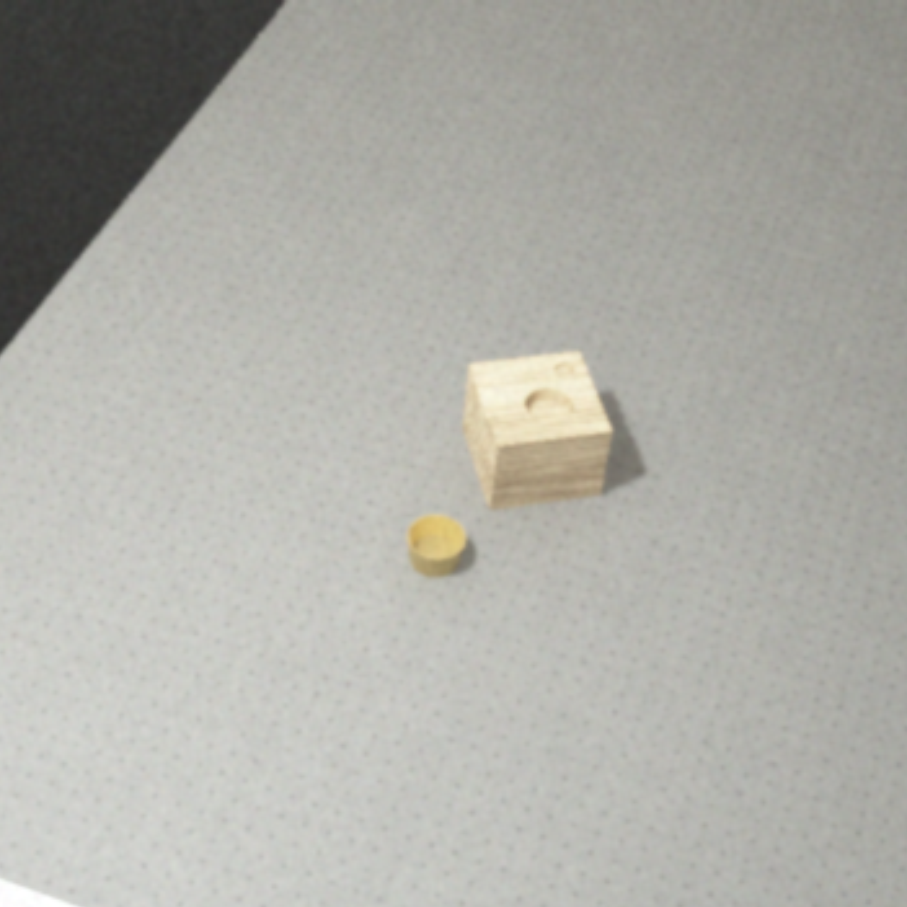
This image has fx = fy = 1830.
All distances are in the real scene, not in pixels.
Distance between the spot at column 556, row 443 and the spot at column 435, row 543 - 9.4 cm
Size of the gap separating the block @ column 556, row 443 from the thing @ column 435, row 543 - 3.5 cm
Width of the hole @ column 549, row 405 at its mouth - 3.0 cm
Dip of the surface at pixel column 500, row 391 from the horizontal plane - 0°
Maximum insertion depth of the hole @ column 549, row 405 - 1.1 cm
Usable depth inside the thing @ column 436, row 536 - 1.5 cm
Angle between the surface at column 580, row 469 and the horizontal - 90°
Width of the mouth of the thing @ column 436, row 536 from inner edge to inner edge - 3.2 cm
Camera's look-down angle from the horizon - 46°
